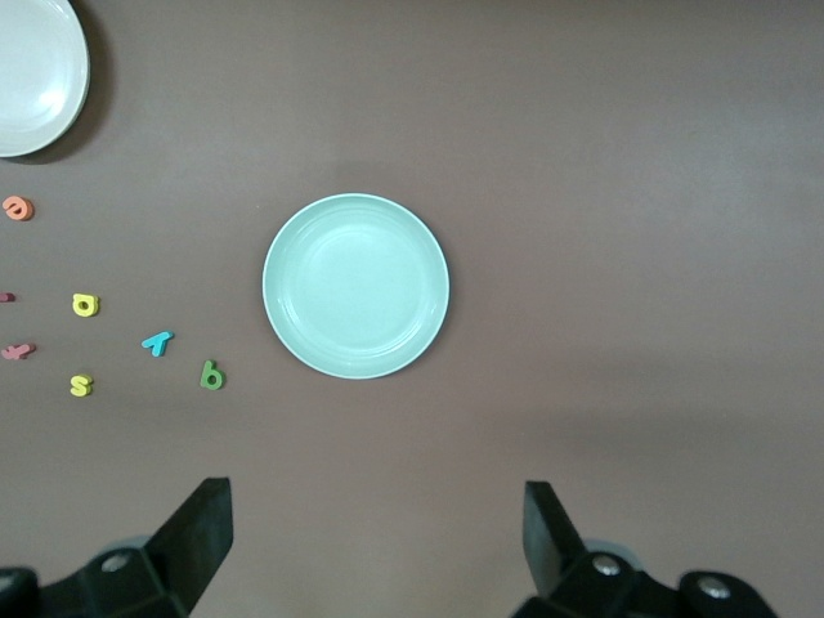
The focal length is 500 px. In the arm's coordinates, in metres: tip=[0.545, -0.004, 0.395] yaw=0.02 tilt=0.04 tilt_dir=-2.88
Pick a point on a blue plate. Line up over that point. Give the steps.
Blue plate: at (355, 276)
Going straight down, the gripper lands at: (415, 321)
Offset right in the image ≈ -0.064 m
Offset up in the image ≈ 0.050 m
Image right, in the arm's axes = (cos(yaw), sin(yaw)) = (cos(0.02), sin(0.02)) = (1.000, 0.020)
Image up, in the arm's axes = (-sin(yaw), cos(yaw)) = (-0.020, 1.000)
Move = offset right · image right + offset up · image up = -0.064 · (1.000, 0.020) + 0.050 · (-0.020, 1.000) = (-0.065, 0.049) m
Goal = tip + move = (0.545, -0.004) + (-0.065, 0.049) = (0.480, 0.045) m
Distance to move = √((-0.065)² + 0.049²) = 0.081 m
Lined up to begin with (within 0.02 m)? 0.081 ≥ 0.02, so no
